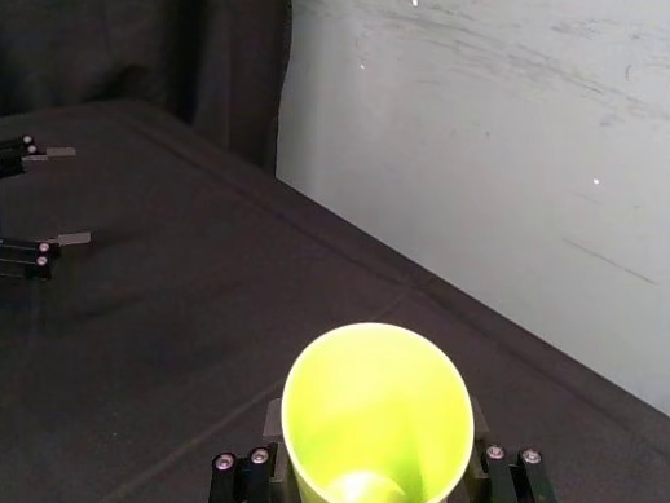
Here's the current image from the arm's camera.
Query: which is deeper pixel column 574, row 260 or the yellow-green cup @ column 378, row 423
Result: pixel column 574, row 260
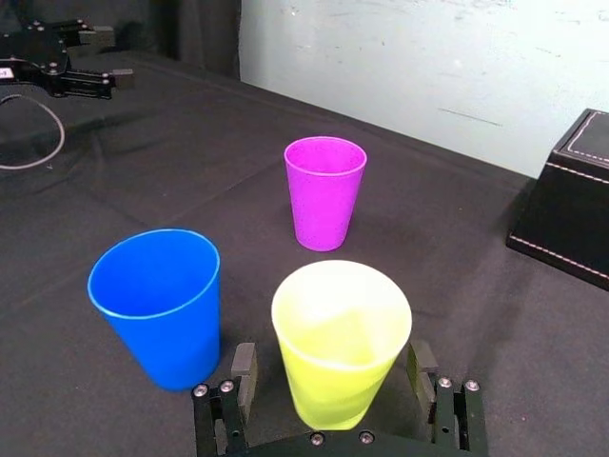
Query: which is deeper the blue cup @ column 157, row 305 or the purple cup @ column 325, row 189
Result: the purple cup
